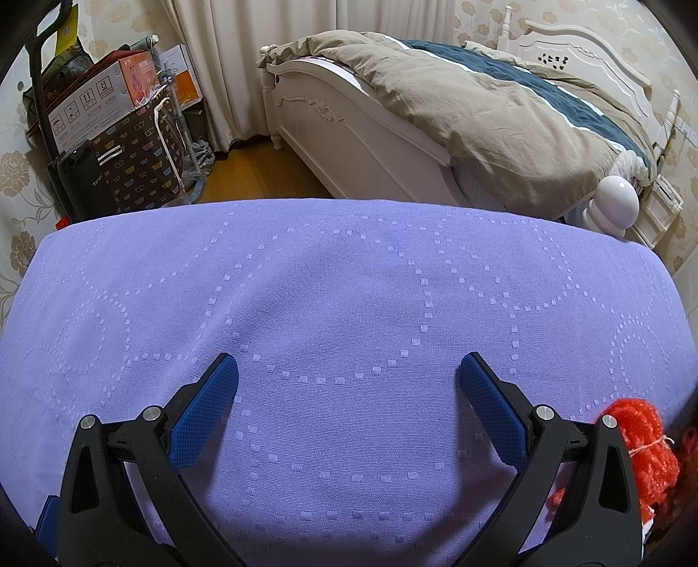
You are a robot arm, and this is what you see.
The spot at pixel (502, 251) and the bed at (436, 109) are 26.0 cm apart.
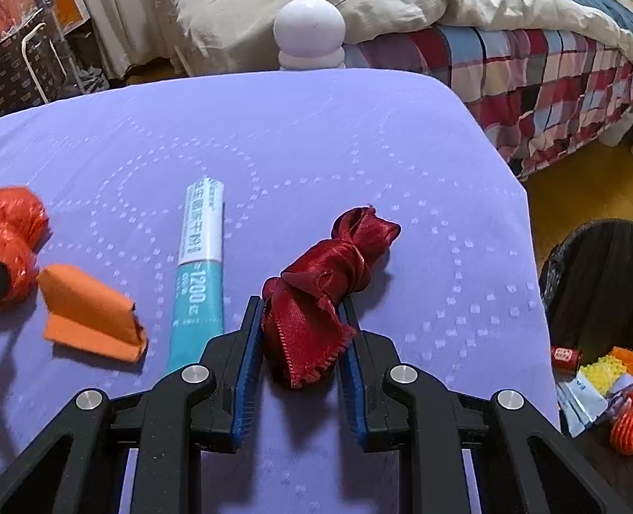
The spot at pixel (155, 112) and the spot at pixel (413, 141) are 18.3 cm apart.
